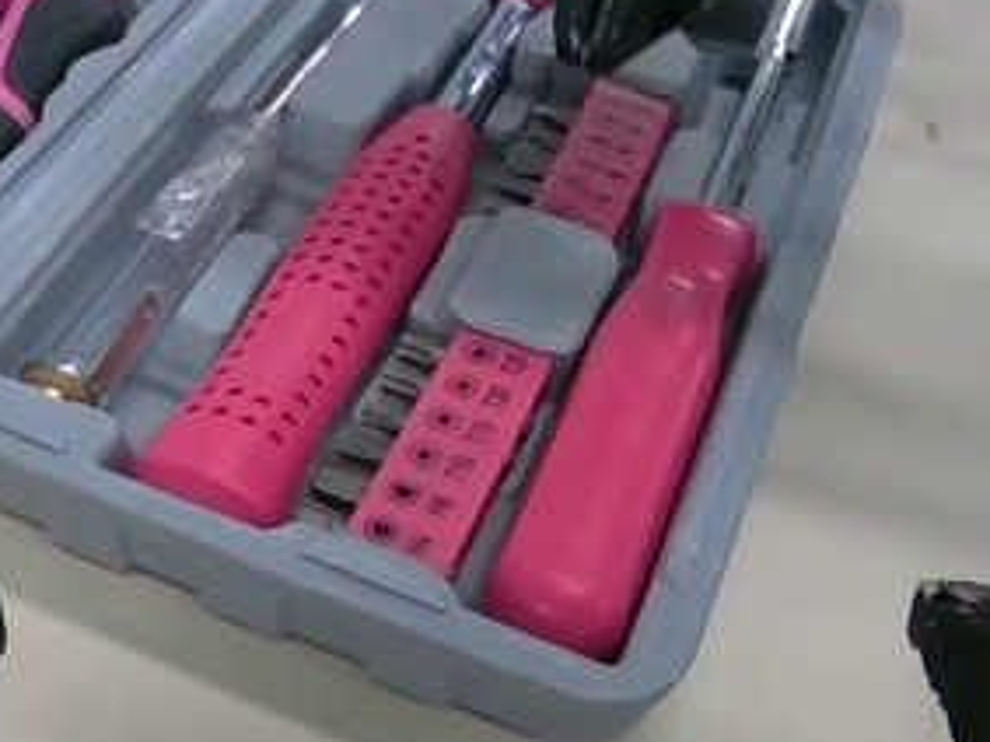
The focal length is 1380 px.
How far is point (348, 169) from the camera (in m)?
0.231
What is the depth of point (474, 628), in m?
0.168
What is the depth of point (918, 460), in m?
0.209
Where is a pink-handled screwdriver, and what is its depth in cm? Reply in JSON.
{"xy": [564, 582], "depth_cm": 17.5}
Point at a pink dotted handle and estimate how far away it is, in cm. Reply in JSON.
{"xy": [232, 453], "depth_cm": 18.6}
